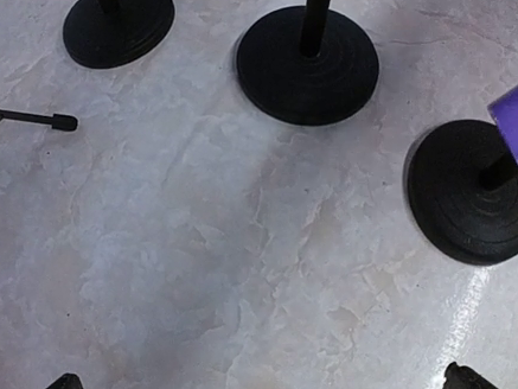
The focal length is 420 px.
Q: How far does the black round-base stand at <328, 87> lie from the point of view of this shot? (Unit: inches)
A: around 12.1 inches
